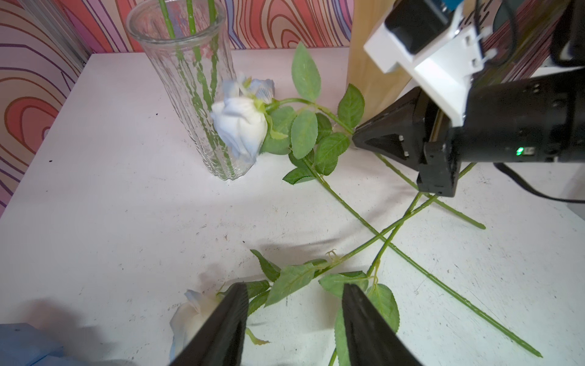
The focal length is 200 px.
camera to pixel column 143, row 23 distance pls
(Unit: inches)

6.7

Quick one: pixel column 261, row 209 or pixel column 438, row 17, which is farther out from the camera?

pixel column 261, row 209

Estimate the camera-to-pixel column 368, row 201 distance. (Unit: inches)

12.2

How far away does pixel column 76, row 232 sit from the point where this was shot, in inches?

10.7

